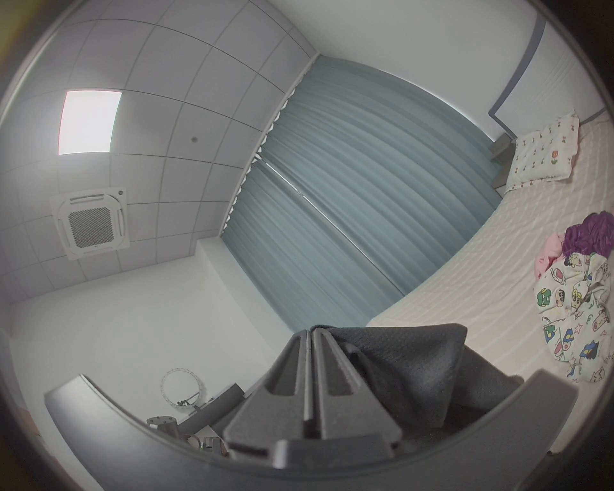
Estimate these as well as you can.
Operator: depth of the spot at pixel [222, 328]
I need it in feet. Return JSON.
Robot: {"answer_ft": 7}
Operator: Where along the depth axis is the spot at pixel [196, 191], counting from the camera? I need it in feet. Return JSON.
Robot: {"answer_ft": 6}
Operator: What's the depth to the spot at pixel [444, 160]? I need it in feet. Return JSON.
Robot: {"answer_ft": 4}
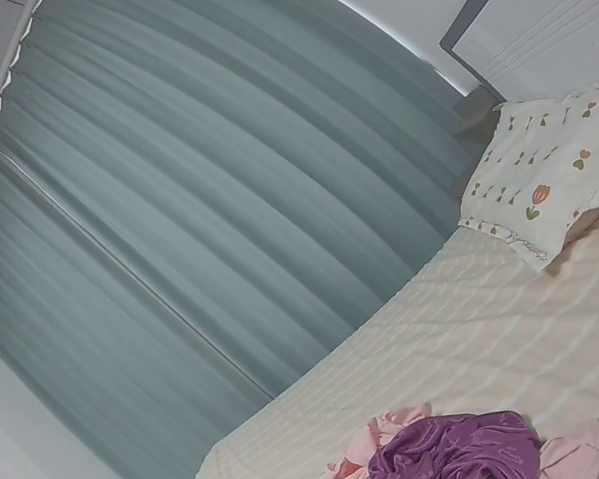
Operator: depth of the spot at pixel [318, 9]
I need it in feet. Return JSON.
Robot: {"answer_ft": 5}
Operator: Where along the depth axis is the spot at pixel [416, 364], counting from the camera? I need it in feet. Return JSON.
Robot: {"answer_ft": 3}
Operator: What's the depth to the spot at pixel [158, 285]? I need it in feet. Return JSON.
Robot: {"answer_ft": 6}
